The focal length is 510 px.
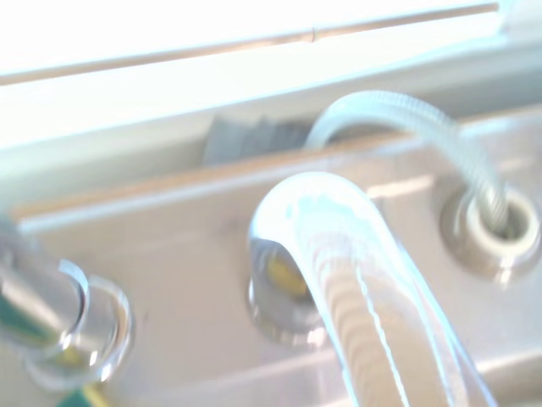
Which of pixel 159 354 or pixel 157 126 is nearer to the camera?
pixel 159 354

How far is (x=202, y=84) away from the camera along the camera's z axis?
44.5 centimetres

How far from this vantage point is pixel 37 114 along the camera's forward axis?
0.427 metres

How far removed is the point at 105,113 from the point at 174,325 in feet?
0.689

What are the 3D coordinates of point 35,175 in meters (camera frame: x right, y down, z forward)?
(-0.212, -0.027, 0.447)

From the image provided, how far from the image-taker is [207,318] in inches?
13.49

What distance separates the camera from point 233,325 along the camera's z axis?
34.1cm

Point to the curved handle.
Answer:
(323, 228)

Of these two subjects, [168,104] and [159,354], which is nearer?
[159,354]

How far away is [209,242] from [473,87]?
0.285 m

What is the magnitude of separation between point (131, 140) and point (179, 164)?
48 millimetres

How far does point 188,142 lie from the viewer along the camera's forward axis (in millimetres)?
465

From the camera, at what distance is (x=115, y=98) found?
17.17 inches

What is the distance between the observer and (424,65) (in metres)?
0.461

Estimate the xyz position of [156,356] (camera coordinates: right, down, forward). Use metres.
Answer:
(-0.079, 0.097, 0.330)

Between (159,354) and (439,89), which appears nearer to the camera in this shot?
(159,354)

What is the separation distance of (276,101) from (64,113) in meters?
0.183

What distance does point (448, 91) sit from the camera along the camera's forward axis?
1.527 ft
